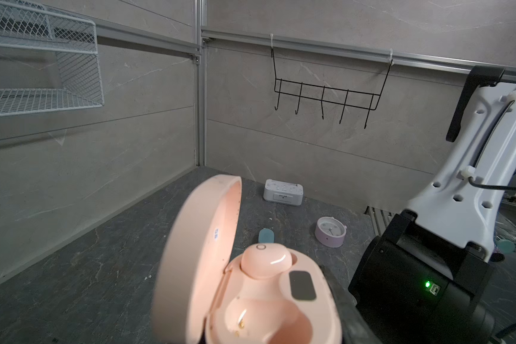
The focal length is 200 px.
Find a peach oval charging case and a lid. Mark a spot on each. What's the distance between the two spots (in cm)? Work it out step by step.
Peach oval charging case: pixel (267, 314), depth ≈ 6.4 cm
Lid: pixel (197, 250), depth ≈ 5.7 cm
Difference in the image plane ≈ 2.9 cm
Depth difference = 6.4 - 5.7 = 0.7 cm
Distance = sqrt(difference in the image plane^2 + depth difference^2) = sqrt(2.9^2 + 0.7^2) = 3.0 cm
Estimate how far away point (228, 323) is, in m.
0.061
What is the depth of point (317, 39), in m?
0.642
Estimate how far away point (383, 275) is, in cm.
15.2
